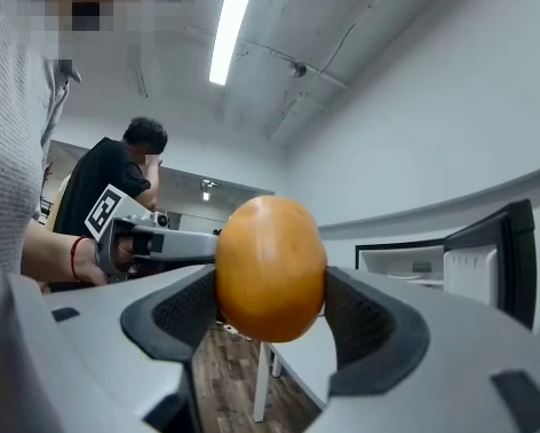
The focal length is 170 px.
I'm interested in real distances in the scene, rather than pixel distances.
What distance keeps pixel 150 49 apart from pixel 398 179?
3.185 metres

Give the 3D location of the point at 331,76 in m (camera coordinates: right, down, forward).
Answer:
(0.724, -1.566, 1.504)

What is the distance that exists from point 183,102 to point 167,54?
39.20 inches

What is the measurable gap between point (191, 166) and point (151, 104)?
1394 mm

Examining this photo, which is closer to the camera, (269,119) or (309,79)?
(309,79)

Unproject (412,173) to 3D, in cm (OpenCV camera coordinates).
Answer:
(101.4, -26.2, 99.8)

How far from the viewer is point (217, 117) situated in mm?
2641

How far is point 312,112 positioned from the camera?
224.5cm

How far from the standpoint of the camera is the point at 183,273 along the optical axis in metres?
0.082

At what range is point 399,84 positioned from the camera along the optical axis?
98.8 cm

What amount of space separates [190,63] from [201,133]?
111.9 centimetres

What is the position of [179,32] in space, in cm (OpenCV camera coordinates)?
(-107.5, -206.6, 114.6)

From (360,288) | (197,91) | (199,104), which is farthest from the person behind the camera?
(199,104)

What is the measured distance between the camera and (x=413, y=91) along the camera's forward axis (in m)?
0.888

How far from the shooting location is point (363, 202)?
1447mm

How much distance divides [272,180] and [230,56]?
2.005 m

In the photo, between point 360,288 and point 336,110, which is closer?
point 360,288

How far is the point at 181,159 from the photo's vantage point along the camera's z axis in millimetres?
2396

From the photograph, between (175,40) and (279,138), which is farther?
(279,138)

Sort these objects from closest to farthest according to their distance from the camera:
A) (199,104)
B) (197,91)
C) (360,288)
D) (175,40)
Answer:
(360,288), (175,40), (197,91), (199,104)

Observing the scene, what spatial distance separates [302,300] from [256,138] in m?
3.200

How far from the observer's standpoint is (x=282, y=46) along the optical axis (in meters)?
1.328

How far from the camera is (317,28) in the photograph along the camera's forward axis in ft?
3.511
